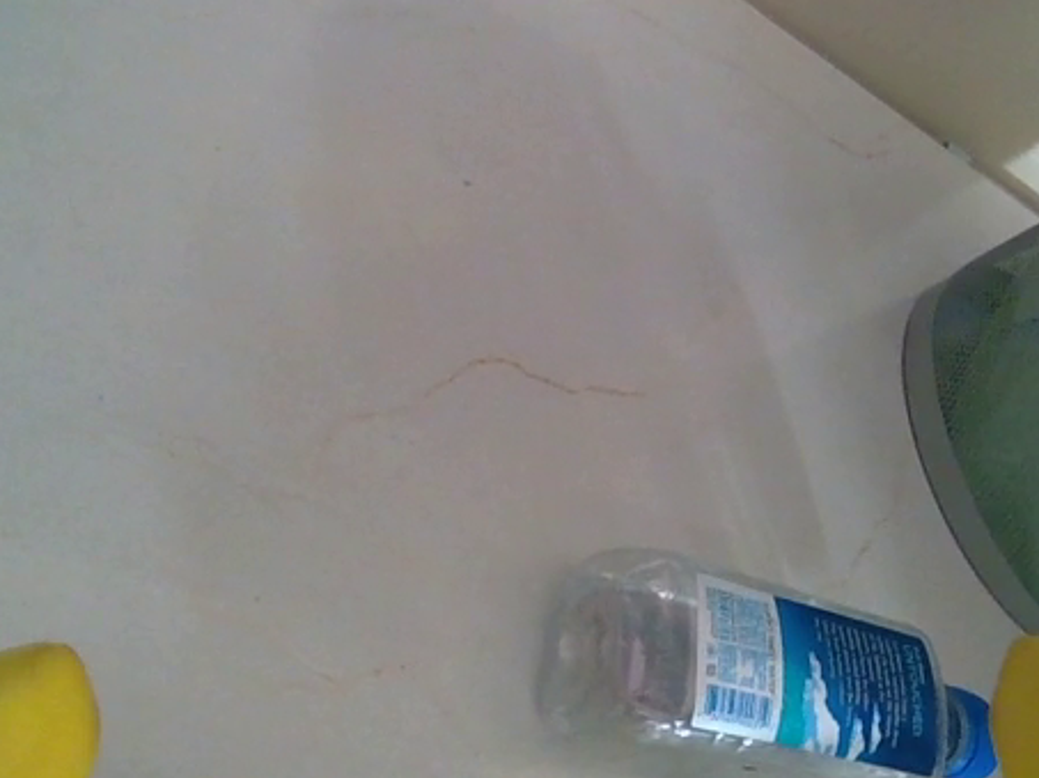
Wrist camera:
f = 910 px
1. Is the width of the printed label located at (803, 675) too great for fingers that open to 3.9 in? (yes/no)
No
2. Is it left or right that the printed label needs to move in order to be horizontally centred in the image?
Left
3. If the labelled bottle located at (675, 652) had to go to where the printed label located at (803, 675) is, what would the move be in the camera's left/right, up/down and forward/back directions? Report lengths in inches.
1.5 in right, 0.4 in down and 0.5 in forward
